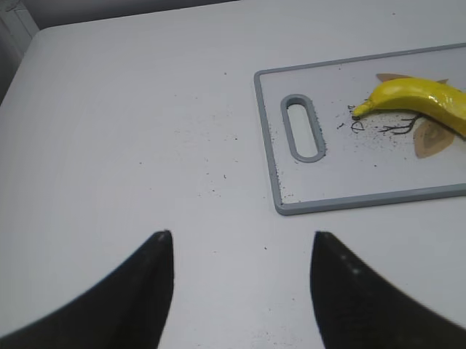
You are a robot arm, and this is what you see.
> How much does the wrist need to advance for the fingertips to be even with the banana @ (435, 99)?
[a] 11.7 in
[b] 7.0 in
[a]
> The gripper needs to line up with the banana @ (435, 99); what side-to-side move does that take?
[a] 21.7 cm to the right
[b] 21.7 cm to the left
[a]
